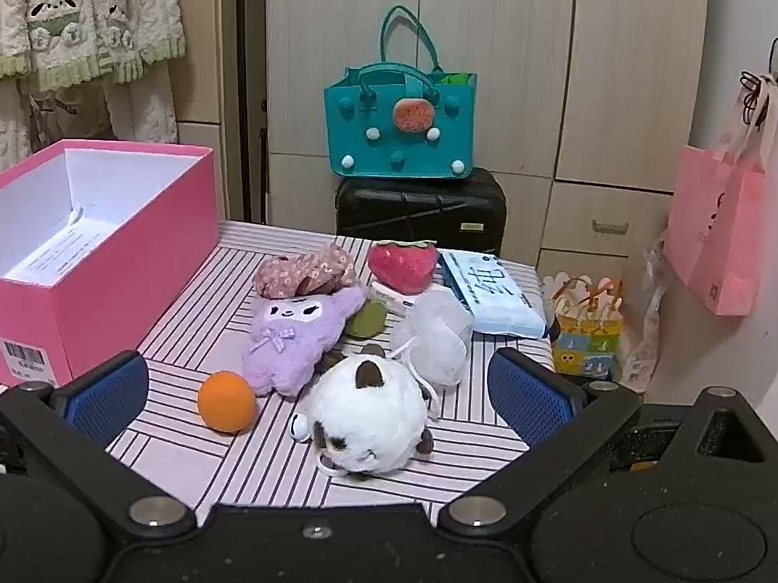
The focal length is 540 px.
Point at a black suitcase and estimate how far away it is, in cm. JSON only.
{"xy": [454, 213], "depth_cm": 102.9}
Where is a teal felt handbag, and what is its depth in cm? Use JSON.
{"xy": [398, 118], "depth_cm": 99.5}
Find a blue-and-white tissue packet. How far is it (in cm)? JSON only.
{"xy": [478, 279], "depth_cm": 48.5}
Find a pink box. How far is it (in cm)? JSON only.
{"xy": [115, 243], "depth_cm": 36.5}
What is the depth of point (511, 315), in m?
0.44
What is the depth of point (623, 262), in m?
1.22
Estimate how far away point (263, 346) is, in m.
0.39
